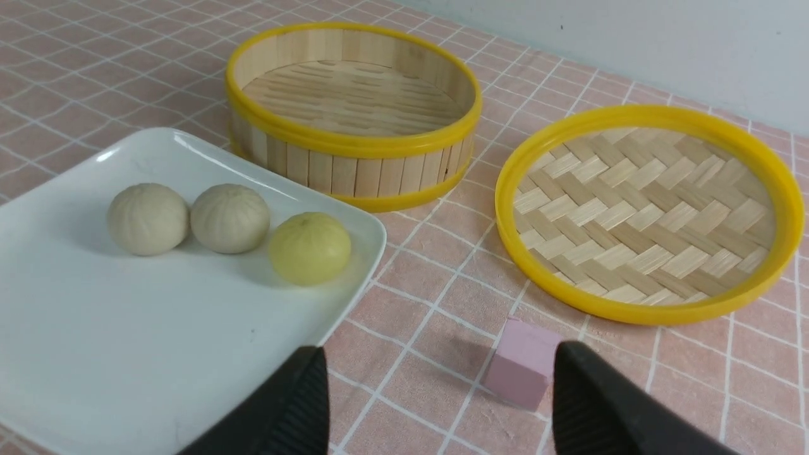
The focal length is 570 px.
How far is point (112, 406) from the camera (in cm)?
30.8
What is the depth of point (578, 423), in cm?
10.2
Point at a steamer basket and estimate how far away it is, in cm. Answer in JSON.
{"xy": [355, 98], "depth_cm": 55.8}
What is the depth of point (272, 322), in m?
0.36
